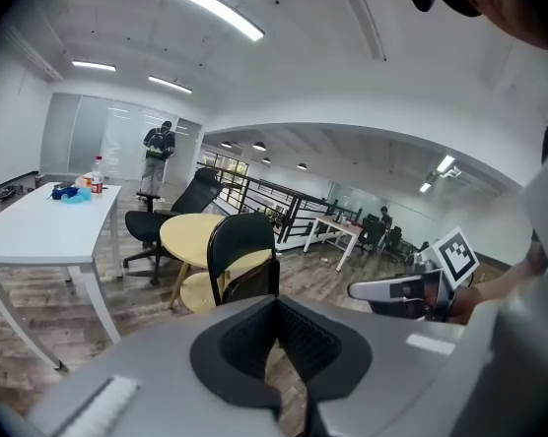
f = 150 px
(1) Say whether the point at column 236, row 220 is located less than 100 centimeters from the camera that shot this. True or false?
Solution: True.
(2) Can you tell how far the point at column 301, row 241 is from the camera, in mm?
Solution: 2976
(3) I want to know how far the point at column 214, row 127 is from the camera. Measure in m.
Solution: 4.353
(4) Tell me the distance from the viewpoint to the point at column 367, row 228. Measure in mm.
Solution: 3780
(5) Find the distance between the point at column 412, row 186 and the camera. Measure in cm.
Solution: 425.0
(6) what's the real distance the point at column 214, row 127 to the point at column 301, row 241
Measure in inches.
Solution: 179.6
